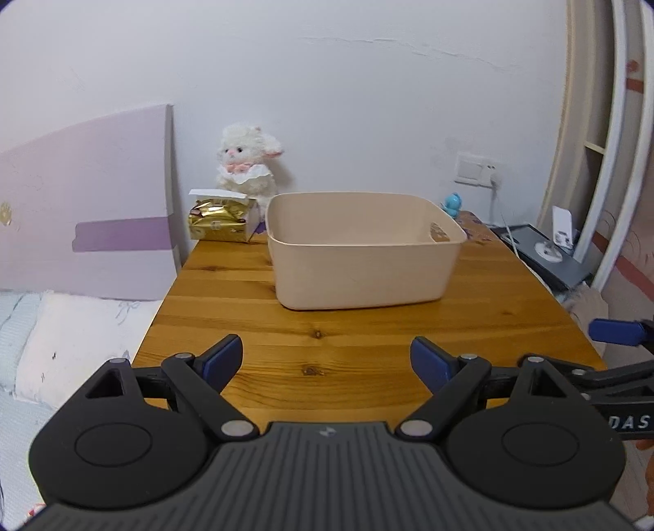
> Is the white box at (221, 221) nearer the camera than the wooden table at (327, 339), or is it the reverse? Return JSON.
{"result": "wooden table"}
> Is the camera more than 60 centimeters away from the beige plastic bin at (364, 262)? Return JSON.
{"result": false}
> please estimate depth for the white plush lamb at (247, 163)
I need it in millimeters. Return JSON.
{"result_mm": 655}
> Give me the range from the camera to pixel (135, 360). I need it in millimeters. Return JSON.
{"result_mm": 341}
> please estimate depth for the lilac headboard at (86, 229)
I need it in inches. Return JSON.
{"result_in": 27.2}
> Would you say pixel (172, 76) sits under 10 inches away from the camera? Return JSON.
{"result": false}
